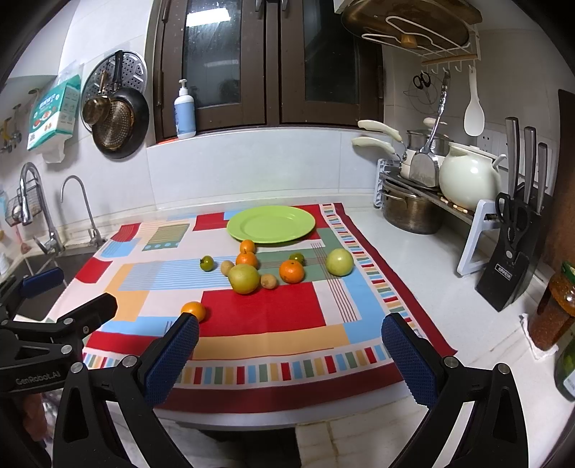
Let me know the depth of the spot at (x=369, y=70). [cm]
53.4

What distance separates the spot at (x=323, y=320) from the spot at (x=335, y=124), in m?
0.602

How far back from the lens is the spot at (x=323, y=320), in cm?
30.1

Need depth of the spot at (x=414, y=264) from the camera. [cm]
41.6

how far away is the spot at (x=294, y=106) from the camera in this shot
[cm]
58.3

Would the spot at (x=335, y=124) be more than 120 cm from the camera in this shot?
No.

